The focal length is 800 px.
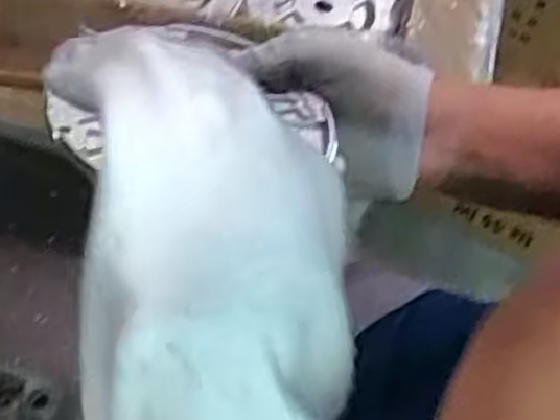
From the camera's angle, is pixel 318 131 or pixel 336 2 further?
pixel 336 2

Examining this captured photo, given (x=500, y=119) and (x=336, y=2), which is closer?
(x=500, y=119)

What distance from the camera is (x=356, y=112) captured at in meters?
0.409

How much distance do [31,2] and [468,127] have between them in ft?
1.321

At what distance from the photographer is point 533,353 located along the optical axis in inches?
4.43

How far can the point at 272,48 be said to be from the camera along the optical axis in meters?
0.408

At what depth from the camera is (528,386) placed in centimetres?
11.0

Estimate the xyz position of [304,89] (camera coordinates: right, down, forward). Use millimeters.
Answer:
(13, -62, 409)

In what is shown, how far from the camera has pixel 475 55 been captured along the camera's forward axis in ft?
2.291

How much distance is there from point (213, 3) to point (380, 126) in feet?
1.080

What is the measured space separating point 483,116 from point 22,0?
1.336 ft

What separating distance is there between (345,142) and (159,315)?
316 millimetres

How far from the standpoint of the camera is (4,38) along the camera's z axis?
2.200ft

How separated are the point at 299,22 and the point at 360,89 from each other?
28.0 cm

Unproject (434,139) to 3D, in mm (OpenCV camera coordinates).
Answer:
(82, -38, 427)

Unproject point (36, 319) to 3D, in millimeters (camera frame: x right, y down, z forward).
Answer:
(-213, 95, 693)

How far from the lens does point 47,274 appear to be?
0.741 metres

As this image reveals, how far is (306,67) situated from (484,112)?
0.341ft

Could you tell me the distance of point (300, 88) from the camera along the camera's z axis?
1.342 ft

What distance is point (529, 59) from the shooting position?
1.120m
